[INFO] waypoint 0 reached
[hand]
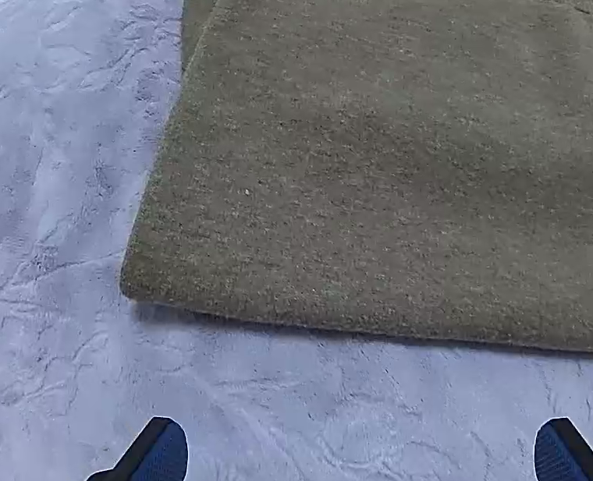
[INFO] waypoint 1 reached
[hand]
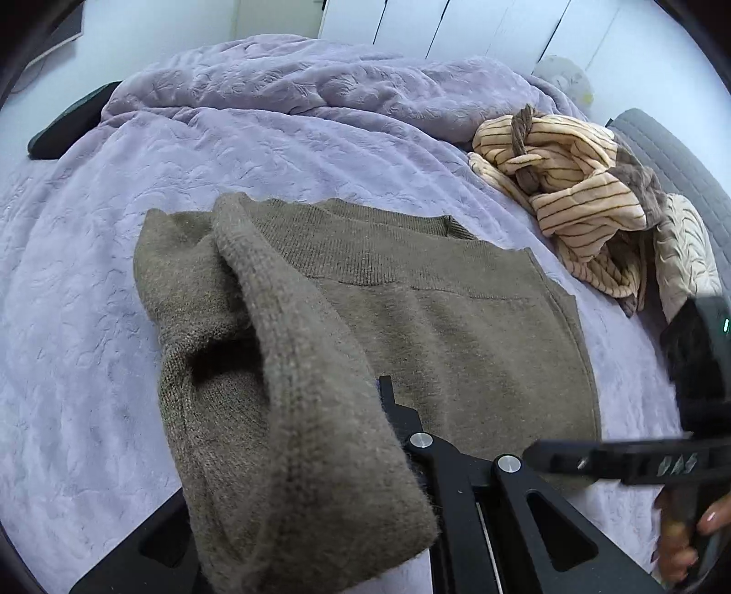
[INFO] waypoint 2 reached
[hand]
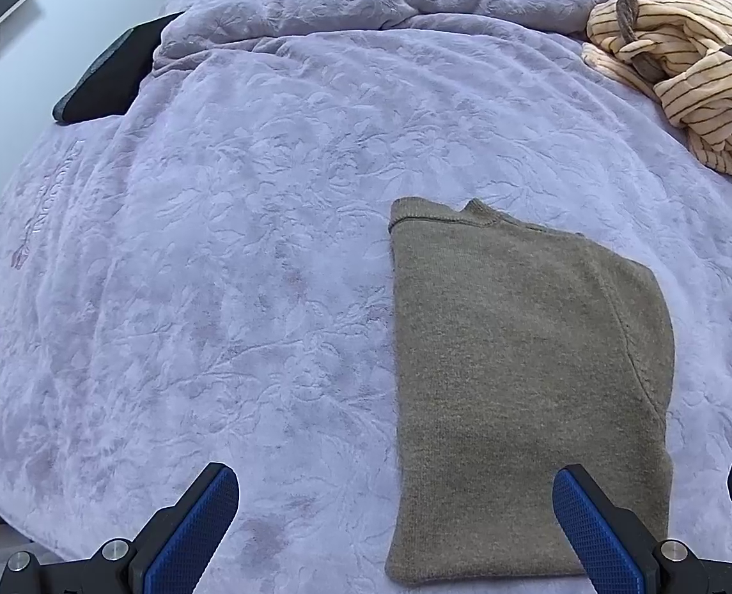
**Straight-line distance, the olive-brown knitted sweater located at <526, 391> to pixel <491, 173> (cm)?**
approximately 23.8 cm

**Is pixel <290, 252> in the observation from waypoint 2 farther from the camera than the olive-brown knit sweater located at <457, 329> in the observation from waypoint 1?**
yes

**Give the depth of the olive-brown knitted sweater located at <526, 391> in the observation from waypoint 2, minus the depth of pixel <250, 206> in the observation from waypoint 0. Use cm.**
4.4 cm

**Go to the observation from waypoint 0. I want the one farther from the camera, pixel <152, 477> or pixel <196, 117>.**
pixel <196, 117>

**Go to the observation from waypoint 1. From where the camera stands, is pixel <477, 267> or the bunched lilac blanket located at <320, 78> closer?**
pixel <477, 267>

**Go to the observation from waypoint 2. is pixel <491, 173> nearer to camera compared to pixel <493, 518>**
no

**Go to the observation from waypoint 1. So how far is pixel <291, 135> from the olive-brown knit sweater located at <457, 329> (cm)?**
approximately 32.0 cm

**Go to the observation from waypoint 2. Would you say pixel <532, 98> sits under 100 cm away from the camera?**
yes

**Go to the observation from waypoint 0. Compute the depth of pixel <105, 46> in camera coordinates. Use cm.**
approximately 21.9 cm

